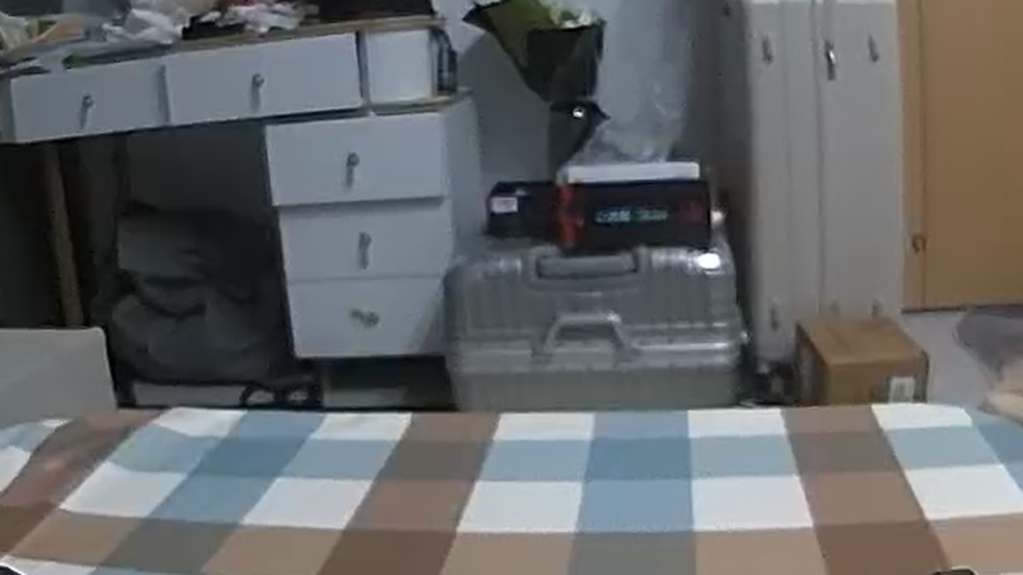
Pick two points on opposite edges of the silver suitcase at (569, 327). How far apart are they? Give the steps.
Actual size ≈ 46.5 cm
Edge pixels: (451, 332), (740, 322)
Size in the image = √((740 - 451)² + (332 - 322)²) = 289 px
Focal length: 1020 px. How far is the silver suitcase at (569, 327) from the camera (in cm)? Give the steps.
Distance = focal length · actual size / size in the image = 1020 · 46.5 / 289 = 164.1 cm
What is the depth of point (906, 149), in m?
2.140
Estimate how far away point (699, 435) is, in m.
0.640
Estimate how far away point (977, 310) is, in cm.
217.2
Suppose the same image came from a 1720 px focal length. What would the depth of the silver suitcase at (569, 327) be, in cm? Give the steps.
Distance = focal length · actual size / size in the image = 1720 · 46.5 / 289 = 276.7 cm
